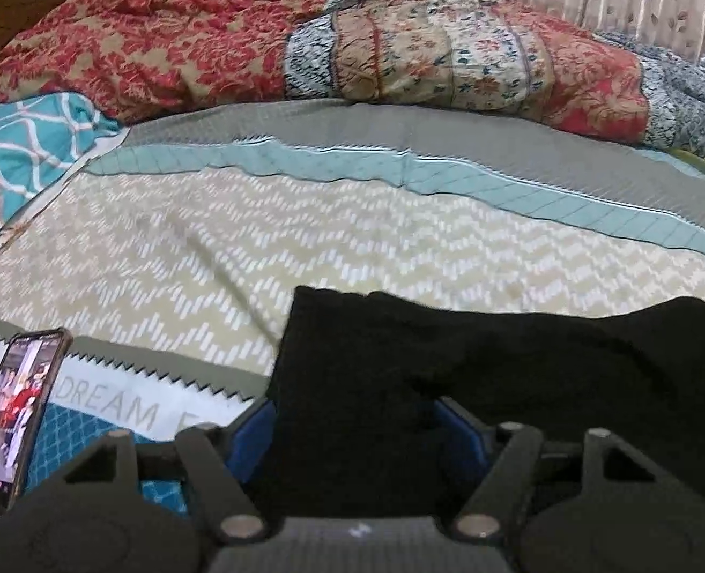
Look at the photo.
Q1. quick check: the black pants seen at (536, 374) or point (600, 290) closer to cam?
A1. the black pants seen at (536, 374)

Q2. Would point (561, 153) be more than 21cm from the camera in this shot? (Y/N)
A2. Y

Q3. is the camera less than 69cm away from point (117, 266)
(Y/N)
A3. Y

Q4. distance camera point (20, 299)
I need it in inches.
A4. 10.2in

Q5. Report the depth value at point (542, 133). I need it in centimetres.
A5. 53.7cm

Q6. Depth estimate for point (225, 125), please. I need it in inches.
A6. 19.4in

